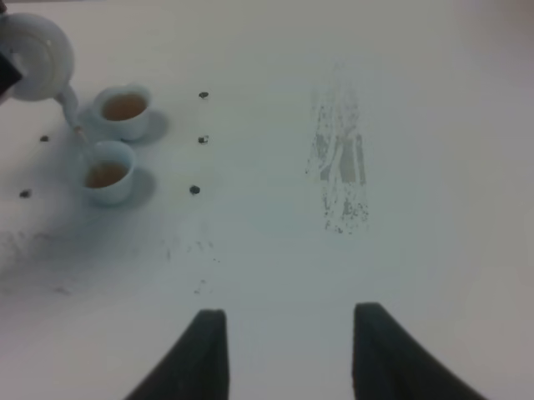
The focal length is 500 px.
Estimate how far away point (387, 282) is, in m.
0.411
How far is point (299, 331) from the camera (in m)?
0.388
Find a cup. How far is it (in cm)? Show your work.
Position in the image: (121, 110)
Opposite edges: (92, 109), (148, 113)
Span in pixels = √((148 − 92)² + (113 − 109)²) = 56 px
Real span ≈ 5.4 cm
Depth = focal length × real span / span in pixels = 500 × 5.4 / 56 = 48.2 cm
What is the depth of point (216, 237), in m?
0.446
